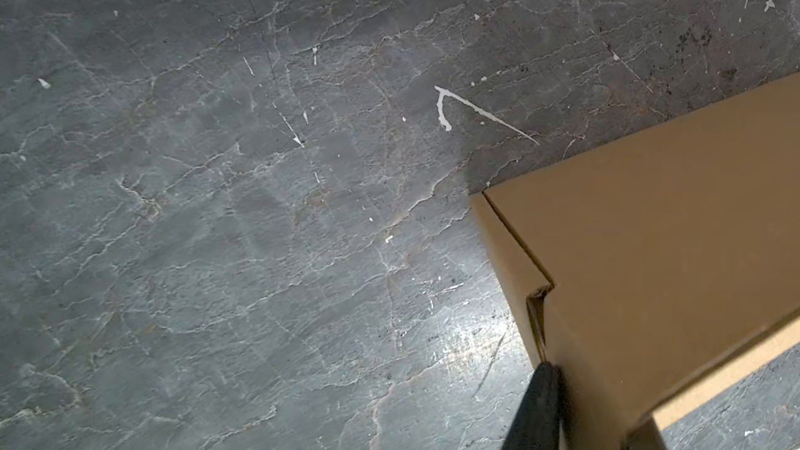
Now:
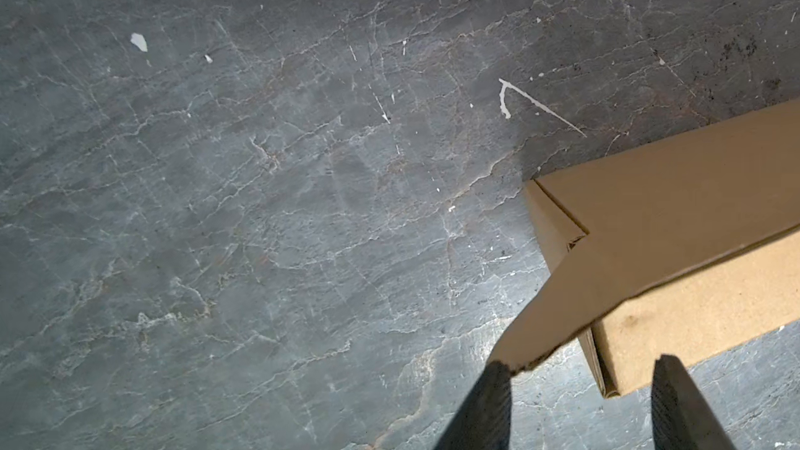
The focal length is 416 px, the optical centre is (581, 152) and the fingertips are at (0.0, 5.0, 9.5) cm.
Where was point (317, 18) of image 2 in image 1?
[195, 25]
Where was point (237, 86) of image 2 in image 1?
[90, 116]
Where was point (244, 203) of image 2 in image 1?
[117, 261]
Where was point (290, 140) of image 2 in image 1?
[173, 178]
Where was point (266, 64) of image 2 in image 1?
[130, 86]
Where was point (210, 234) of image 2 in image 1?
[71, 305]
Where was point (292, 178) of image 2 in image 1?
[181, 224]
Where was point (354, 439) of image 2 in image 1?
out of view
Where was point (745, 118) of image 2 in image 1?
[705, 113]
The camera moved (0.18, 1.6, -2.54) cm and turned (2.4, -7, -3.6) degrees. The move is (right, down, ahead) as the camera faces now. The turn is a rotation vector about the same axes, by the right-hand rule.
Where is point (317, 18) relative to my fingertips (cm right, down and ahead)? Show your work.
Match in image 1: (195, 25)
Lens distortion: small
Corrected for the turn = (195, 25) rotated by (-2.4, 7, 3.6) degrees = (291, 35)
Parallax in x = 291 - 317 = -26 px
Pixels from centre = 291 - 581 = -290 px
Depth = (focal length * move right - pixels from centre * move ahead) / parallax = (416 * 0.18 - (-290) * (-2.54)) / (-26) = (74.88 - 736.6) / (-26) = -661.72 / (-26) = 25.5 cm
Right of the camera ~ -16.2 cm
Down from the camera ~ -7.6 cm
Offset = (right, down, depth) - fingertips = (-16.2, -7.6, 25.5) - (0.0, 5.0, 9.5) = (-16.2, -12.6, 16.0) cm
Between the fingers? no
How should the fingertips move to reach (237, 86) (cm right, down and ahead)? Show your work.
Match in image 1: (90, 116)
Lens distortion: small
Corrected for the turn = (90, 116) rotated by (-2.4, 7, 3.6) degrees = (200, 111)
Parallax in x = 200 - 237 = -37 px
Pixels from centre = 200 - 581 = -381 px
Depth = (focal length * move right - pixels from centre * move ahead) / parallax = (416 * 0.18 - (-381) * (-2.54)) / (-37) = (74.88 - 967.74) / (-37) = -892.86 / (-37) = 24.1 cm
Right of the camera ~ -20.0 cm
Down from the camera ~ -3.6 cm
Offset = (right, down, depth) - fingertips = (-20.0, -3.6, 24.1) - (0.0, 5.0, 9.5) = (-20.0, -8.6, 14.6) cm
Between the fingers? no
